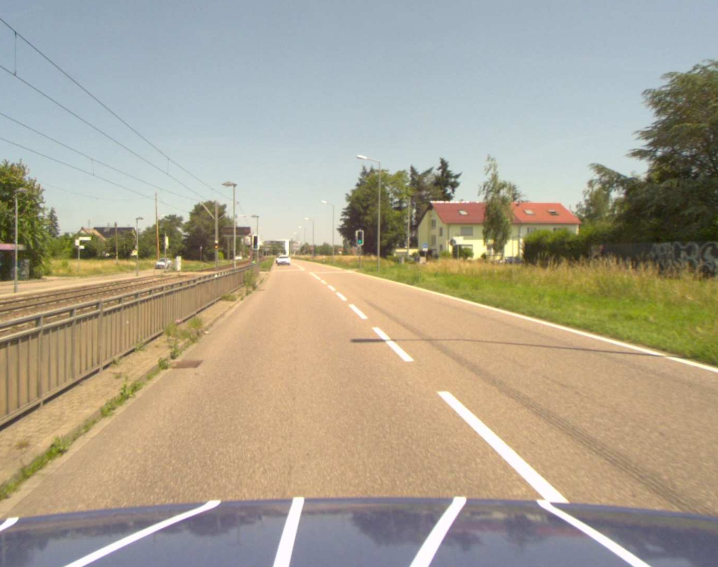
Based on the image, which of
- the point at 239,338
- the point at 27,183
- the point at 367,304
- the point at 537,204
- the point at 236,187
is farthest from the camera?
the point at 537,204

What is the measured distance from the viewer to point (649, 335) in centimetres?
922

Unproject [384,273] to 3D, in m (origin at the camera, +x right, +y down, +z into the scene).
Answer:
(1.51, -0.72, 32.65)

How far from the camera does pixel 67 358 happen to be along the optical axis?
4893 mm

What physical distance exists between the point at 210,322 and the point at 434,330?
5.22 meters

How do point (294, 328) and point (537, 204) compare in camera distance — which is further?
point (537, 204)

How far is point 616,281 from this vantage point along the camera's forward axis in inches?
627

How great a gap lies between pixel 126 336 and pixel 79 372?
1425 millimetres

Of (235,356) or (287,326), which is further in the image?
(287,326)

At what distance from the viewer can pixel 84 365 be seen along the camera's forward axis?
210 inches

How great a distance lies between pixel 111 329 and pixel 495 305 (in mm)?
10717

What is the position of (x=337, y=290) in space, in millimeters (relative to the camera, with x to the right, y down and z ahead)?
(-1091, 309, 20853)

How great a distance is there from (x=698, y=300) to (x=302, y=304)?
403 inches

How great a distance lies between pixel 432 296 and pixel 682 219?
648 inches

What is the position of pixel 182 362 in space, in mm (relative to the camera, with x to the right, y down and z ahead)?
(-2900, 1285, 7516)

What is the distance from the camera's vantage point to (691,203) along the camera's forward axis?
23.3 metres

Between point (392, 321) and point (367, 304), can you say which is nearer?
point (392, 321)

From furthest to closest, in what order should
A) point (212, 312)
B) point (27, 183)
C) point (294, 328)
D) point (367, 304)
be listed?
point (27, 183) > point (367, 304) > point (212, 312) > point (294, 328)

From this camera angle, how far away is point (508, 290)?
1796cm

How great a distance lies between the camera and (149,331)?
772cm

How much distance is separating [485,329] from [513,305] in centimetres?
409

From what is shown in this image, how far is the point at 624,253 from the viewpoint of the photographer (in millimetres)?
28469

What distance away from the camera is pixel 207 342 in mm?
9117
